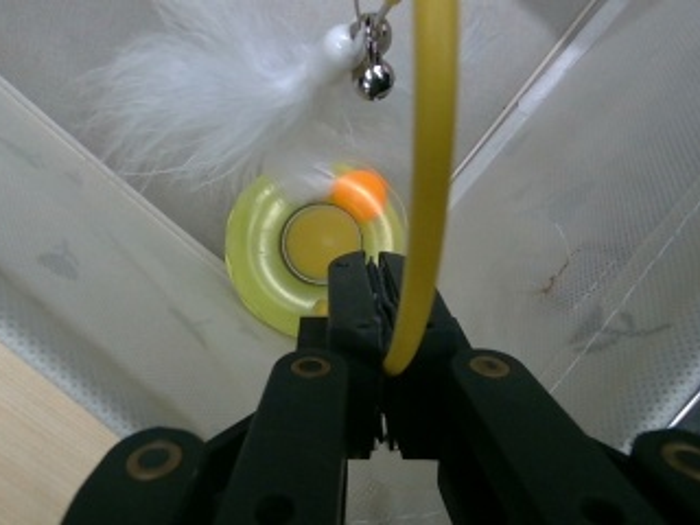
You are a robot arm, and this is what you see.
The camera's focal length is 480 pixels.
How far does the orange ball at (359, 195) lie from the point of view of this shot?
8.4 inches
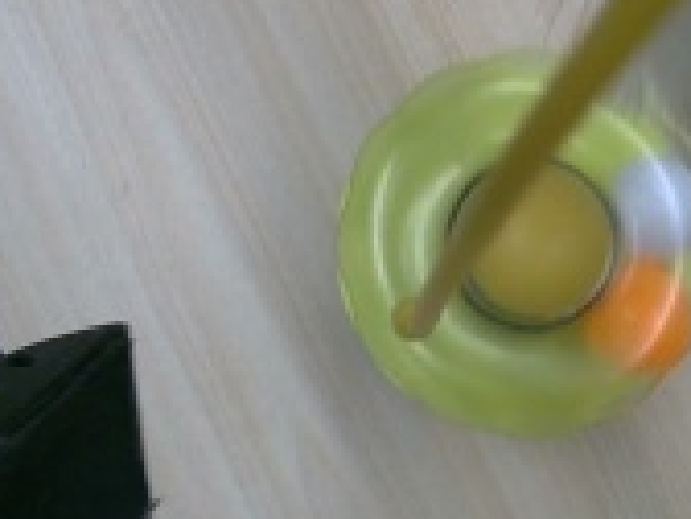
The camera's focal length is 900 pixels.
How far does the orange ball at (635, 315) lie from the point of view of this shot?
7.5 inches
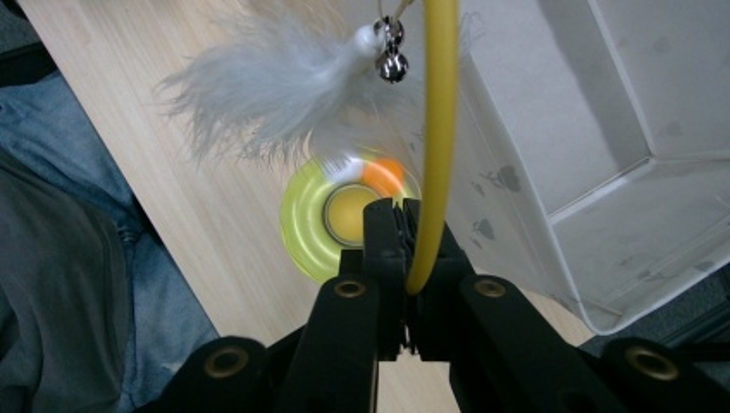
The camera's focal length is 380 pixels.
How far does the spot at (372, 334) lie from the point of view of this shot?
2.4 inches
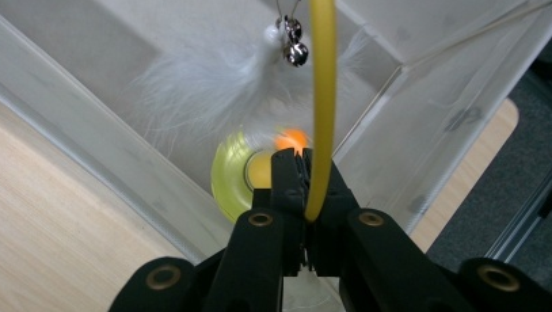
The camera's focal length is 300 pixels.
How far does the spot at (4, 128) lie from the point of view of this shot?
12.5 inches
